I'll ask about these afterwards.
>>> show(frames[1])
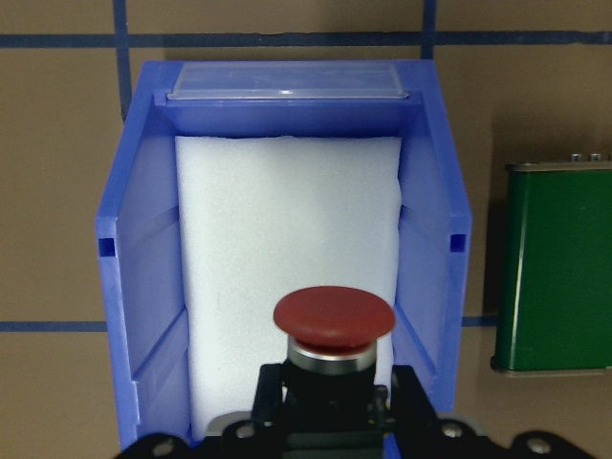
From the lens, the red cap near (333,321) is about 128 millimetres away.
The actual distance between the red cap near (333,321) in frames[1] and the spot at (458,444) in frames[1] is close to 44 millimetres.
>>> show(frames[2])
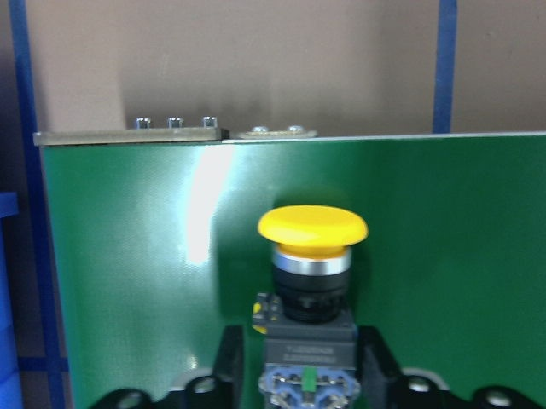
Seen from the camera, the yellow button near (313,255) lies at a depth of 144 millimetres.
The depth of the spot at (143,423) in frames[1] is 278 millimetres.
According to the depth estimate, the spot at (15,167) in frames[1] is 367 millimetres from the camera.
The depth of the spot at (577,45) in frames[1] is 352 millimetres.
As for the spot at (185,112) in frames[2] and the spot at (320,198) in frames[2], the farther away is the spot at (185,112) in frames[2].
